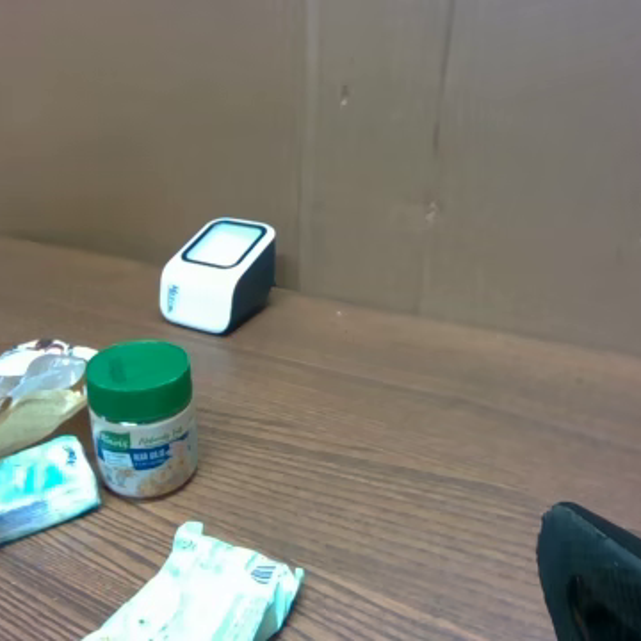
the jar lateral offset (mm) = left by 74
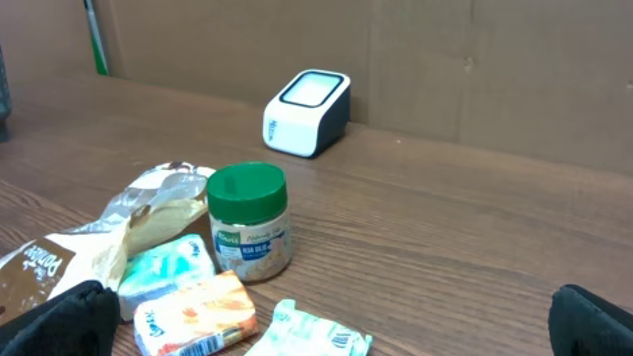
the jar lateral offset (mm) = left by 74
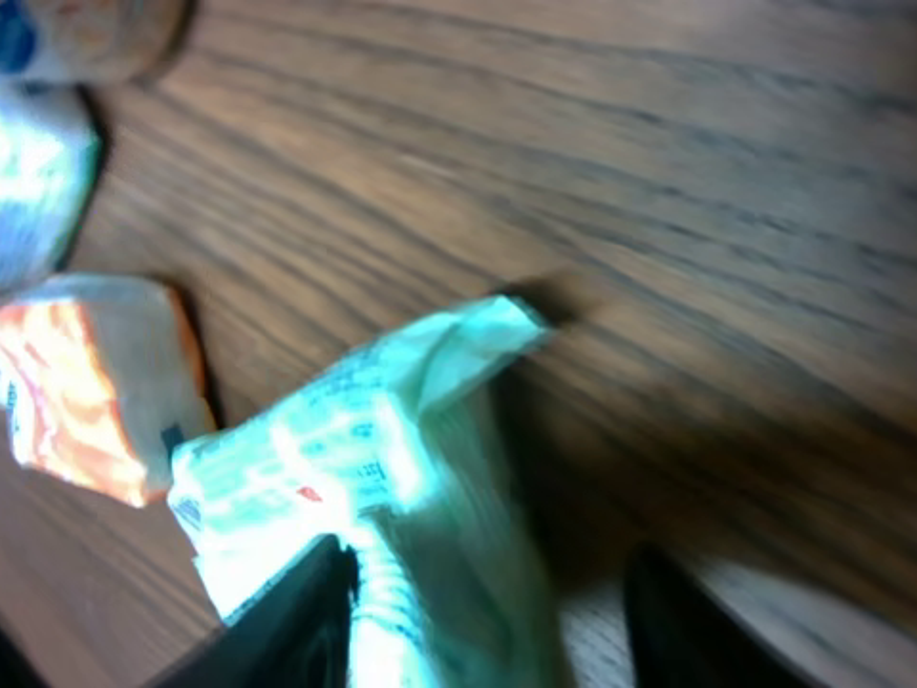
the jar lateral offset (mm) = left by 81
